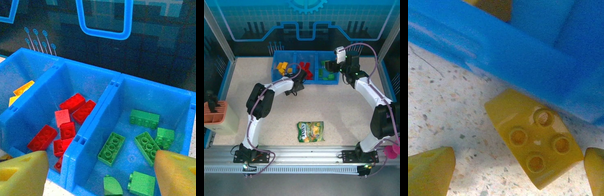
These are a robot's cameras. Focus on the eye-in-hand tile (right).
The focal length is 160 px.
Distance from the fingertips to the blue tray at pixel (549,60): 7 cm.
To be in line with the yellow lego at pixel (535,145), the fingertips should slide 1 cm to the right.
